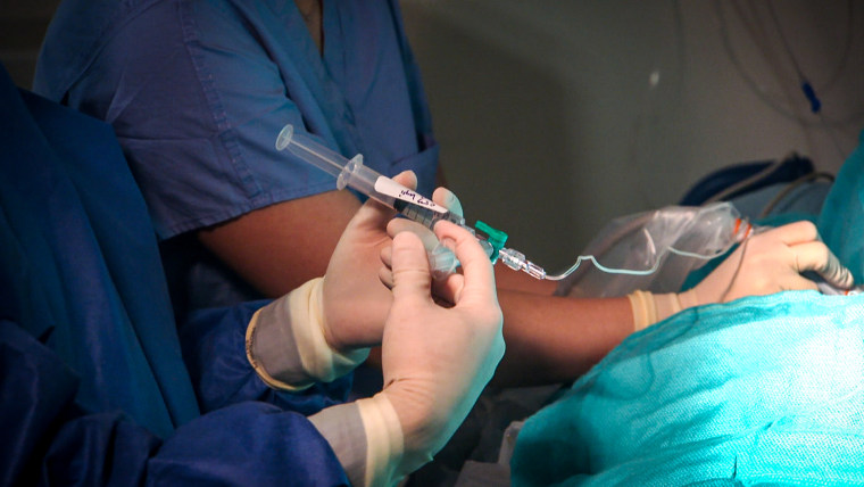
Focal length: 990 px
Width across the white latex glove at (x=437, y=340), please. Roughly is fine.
approximately 8 centimetres
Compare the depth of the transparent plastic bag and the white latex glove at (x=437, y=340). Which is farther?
the transparent plastic bag
